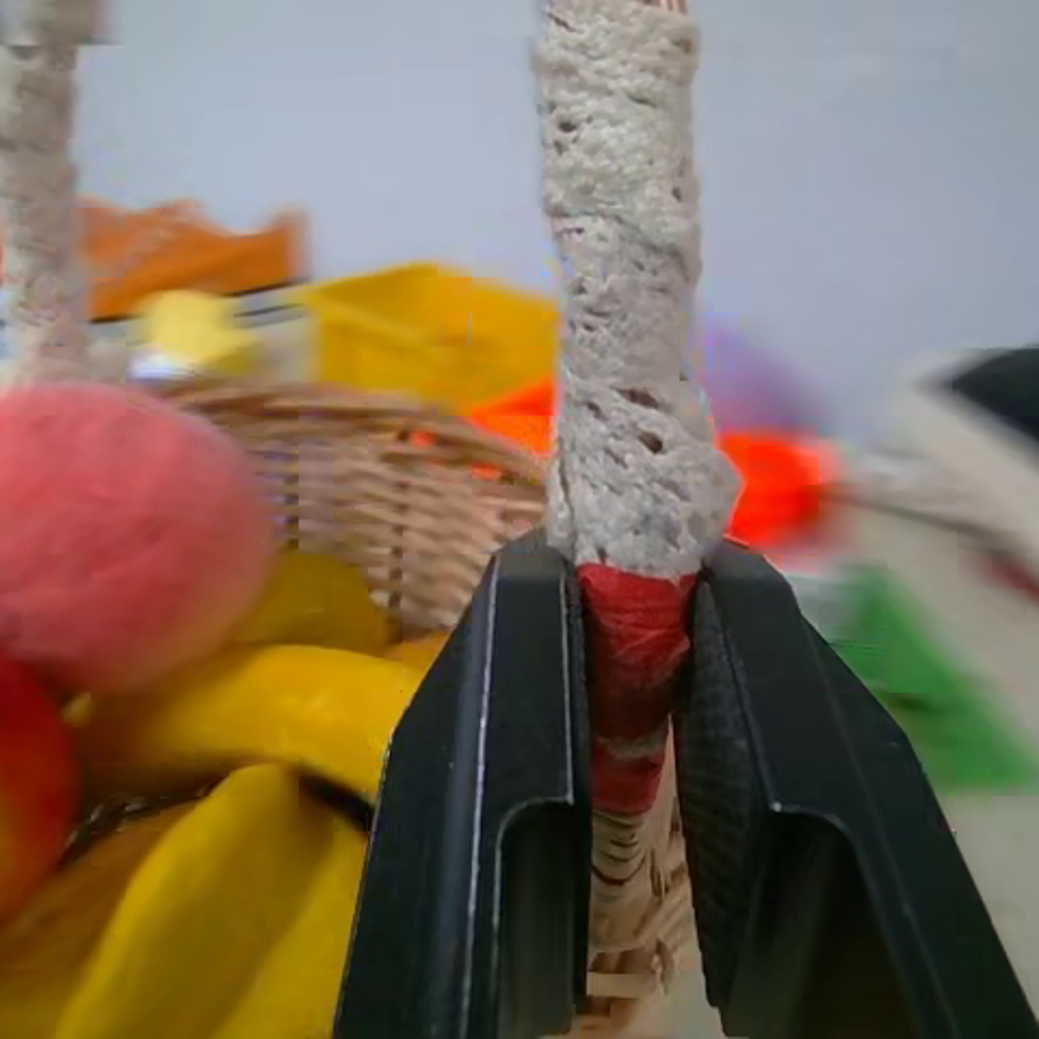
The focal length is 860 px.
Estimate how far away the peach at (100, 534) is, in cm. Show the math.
Physical span ≈ 6.1 cm
Opposite edges: (42, 667), (160, 402)
Apparent span = sqrt((160 - 42)^2 + (667 - 402)^2) = 290 px
Depth = focal length * physical span / apparent span = 860 * 6.1 / 290 = 18.1 cm
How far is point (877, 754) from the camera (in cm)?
6.2
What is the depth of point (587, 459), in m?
0.077
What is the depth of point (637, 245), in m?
0.075
